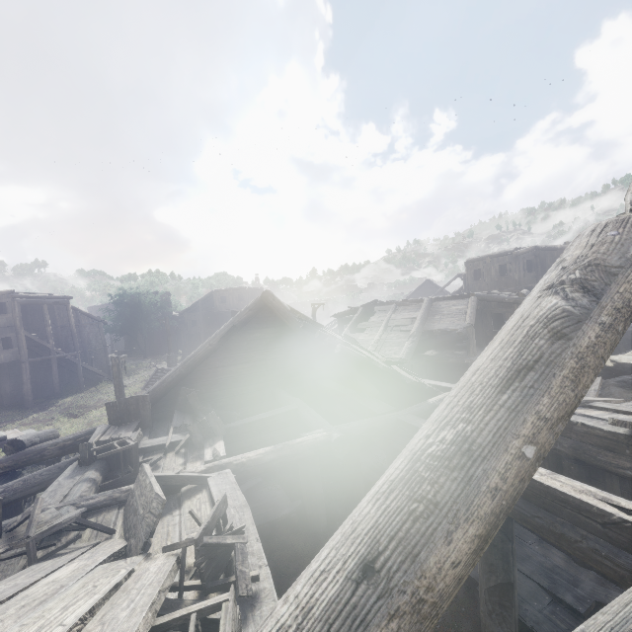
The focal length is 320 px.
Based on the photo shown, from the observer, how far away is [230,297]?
43938mm

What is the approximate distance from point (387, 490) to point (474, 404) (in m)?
0.53

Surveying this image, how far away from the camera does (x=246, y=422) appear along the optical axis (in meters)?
7.61

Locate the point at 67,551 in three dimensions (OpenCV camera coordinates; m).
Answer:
(-2.86, 2.71, 3.64)

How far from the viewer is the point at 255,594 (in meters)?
2.89

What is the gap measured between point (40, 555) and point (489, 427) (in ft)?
17.7

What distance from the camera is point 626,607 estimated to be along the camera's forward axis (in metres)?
2.48

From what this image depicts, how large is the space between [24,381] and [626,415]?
36419mm

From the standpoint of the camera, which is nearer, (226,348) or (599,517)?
(599,517)

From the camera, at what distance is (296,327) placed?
31.2ft

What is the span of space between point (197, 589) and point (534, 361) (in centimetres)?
348

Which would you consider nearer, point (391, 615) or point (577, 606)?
point (391, 615)

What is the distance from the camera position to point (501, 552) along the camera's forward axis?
199 inches

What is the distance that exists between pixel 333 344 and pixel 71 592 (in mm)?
6016

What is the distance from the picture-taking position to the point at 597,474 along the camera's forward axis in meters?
5.88

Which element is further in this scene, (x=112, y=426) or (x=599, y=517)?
(x=112, y=426)

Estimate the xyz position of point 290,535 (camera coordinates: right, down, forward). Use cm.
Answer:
(-65, 565, 812)

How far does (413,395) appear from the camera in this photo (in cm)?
1018

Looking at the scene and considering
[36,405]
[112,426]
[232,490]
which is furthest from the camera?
[36,405]

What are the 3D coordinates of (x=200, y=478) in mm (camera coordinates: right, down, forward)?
(-1839, 2596, 5051)

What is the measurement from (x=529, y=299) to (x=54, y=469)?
8.52m

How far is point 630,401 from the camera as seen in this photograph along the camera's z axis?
7500 mm

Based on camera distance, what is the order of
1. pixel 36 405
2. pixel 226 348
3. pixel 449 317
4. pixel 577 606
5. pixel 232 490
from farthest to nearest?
pixel 36 405, pixel 449 317, pixel 226 348, pixel 577 606, pixel 232 490
